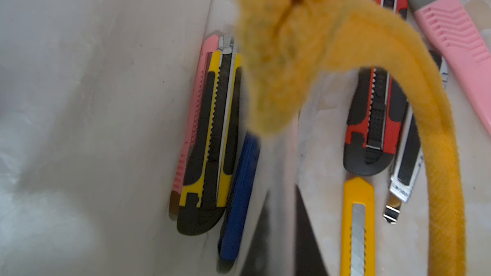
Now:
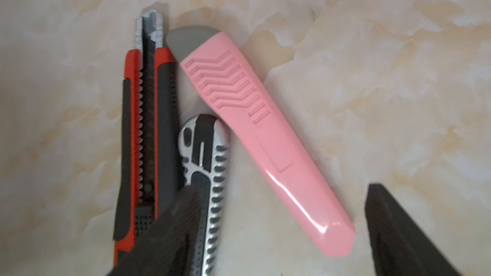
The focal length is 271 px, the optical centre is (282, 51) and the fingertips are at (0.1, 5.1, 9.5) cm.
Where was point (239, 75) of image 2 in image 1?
[468, 25]
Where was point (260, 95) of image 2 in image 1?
[482, 43]
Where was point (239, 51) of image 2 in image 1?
[465, 9]
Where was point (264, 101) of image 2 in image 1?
[485, 48]
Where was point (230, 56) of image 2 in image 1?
[461, 11]
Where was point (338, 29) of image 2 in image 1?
out of view
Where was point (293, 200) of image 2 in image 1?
out of view
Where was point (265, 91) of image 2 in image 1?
[484, 42]
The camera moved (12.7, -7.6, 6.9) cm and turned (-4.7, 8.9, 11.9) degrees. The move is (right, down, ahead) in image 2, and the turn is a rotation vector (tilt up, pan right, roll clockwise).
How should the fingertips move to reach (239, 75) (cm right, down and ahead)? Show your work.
In image 1: (468, 25)
Lens distortion: small
With the camera's turn undone = (468, 25) rotated by (4.7, -8.9, -11.9) degrees = (404, -26)
Shift in x = 404 − 239 = 165 px
Pixels from centre = 404 − 282 = 122 px
Depth = (focal length × move right − pixels from centre × move ahead) ÷ shift = (271 × 12.7 − 122 × 6.9) ÷ 165 = (3441.7 − 841.8) ÷ 165 = 2599.9 ÷ 165 = 15.8 cm
Right of the camera = (x − centre x) × depth ÷ focal length = (239 − 282) × 15.8 ÷ 271 = -2.5 cm
Down from the camera = (y − centre y) × depth ÷ focal length = (75 − 51) × 15.8 ÷ 271 = 1.4 cm
Offset = (right, down, depth) − fingertips = (-2.5, 1.4, 15.8) − (0.1, 5.1, 9.5) = (-2.6, -3.7, 6.3) cm
Between the fingers? no
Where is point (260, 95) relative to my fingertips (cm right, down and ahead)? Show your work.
In image 1: (482, 43)
Lens distortion: small
With the camera's turn undone = (482, 43) rotated by (4.7, -8.9, -11.9) degrees = (418, -11)
Shift in x = 418 − 260 = 158 px
Pixels from centre = 418 − 282 = 136 px
Depth = (focal length × move right − pixels from centre × move ahead) ÷ shift = (271 × 12.7 − 136 × 6.9) ÷ 158 = (3441.7 − 938.4) ÷ 158 = 2503.3 ÷ 158 = 15.8 cm
Right of the camera ≈ -1.3 cm
Down from the camera ≈ 2.4 cm
Offset = (right, down, depth) − fingertips = (-1.3, 2.4, 15.8) − (0.1, 5.1, 9.5) = (-1.4, -2.7, 6.3) cm
Between the fingers? no
